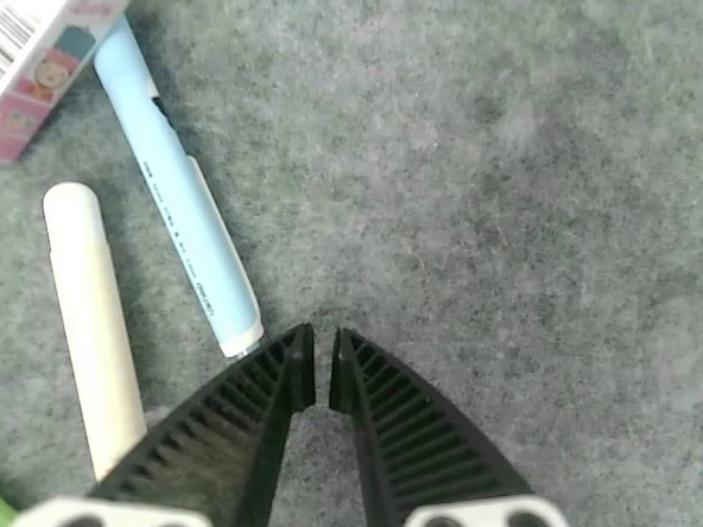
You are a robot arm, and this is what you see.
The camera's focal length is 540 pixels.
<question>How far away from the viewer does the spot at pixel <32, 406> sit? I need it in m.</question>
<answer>Depth: 0.124 meters.</answer>
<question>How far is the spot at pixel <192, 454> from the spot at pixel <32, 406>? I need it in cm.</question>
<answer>Around 6.4 centimeters.</answer>
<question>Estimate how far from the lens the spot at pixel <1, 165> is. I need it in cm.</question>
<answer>12.5 centimeters from the camera.</answer>
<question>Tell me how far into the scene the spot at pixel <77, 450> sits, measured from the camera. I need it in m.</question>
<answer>Its depth is about 0.125 meters.</answer>
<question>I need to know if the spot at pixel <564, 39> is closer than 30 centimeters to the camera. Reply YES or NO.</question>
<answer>YES.</answer>
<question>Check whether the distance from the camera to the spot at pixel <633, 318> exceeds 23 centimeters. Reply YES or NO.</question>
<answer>NO.</answer>
